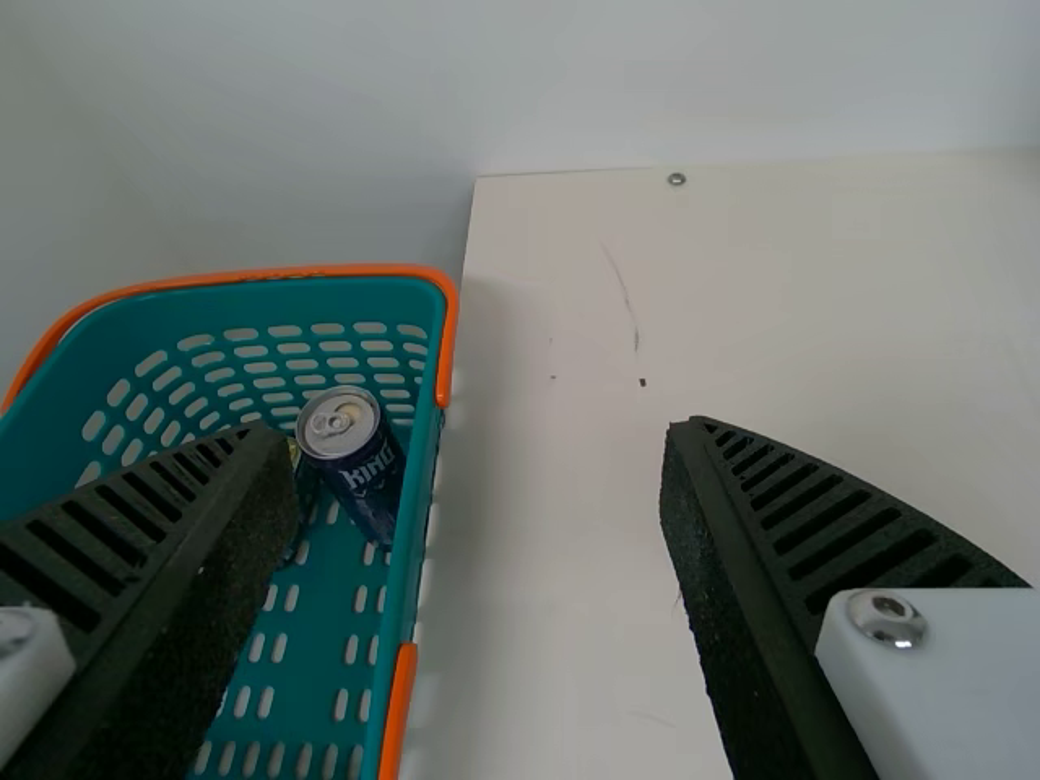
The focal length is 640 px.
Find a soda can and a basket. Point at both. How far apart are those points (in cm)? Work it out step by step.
Soda can: pixel (366, 475), depth ~ 40.3 cm
Basket: pixel (246, 281), depth ~ 45.4 cm
Difference in the image plane ~ 16.5 cm
Depth difference = 45.4 - 40.3 = 5.1 cm
Total distance = sqrt(difference in the image plane**2 + depth difference**2) = sqrt(16.5**2 + 5.1**2) = 17.3 cm
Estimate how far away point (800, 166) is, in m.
0.515
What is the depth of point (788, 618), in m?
0.075
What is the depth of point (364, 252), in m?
0.630
